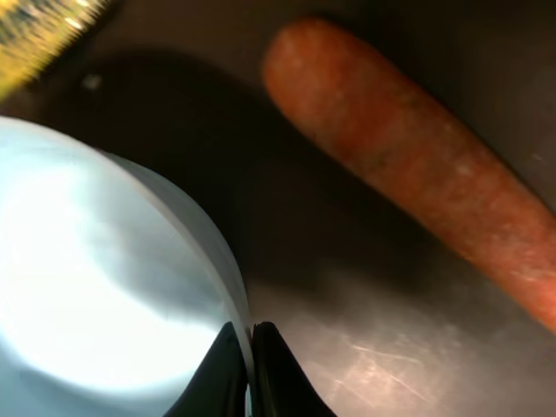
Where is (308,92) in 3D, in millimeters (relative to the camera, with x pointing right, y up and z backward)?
(7, 29, -94)

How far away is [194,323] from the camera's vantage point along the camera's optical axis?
0.124 metres

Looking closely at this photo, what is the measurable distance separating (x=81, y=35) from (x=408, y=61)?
0.113m

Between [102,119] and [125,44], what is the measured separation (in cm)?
2.8

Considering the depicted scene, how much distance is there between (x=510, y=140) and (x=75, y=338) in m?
0.155

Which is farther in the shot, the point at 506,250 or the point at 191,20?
the point at 191,20

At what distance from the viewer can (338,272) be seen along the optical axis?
12.4cm

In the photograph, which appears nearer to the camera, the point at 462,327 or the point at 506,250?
the point at 506,250

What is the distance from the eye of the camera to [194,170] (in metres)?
0.128

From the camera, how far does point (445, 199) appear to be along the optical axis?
9.4cm

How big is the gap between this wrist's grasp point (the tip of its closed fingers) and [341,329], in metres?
0.043

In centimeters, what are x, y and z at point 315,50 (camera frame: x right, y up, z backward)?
(0.9, 3.8, -9.3)

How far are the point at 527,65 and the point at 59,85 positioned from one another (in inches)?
6.01

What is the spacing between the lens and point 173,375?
12.8 centimetres

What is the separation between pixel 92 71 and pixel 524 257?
145 mm

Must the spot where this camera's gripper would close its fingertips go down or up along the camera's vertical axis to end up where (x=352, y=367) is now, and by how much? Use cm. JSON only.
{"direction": "down", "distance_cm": 1.9}

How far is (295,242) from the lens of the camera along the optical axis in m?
0.125

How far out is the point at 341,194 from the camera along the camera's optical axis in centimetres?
12.1

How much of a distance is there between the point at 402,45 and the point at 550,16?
1.49 inches

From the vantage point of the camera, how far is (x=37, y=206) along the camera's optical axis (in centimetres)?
11.9

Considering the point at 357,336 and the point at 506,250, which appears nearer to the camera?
the point at 506,250

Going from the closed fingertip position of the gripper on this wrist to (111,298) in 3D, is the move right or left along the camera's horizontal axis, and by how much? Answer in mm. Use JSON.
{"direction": "left", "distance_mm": 48}

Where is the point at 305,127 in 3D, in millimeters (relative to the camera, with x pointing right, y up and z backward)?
(7, 21, -99)

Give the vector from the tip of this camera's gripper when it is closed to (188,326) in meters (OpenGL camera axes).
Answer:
(-0.021, -0.006, -0.030)

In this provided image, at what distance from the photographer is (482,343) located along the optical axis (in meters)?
0.119
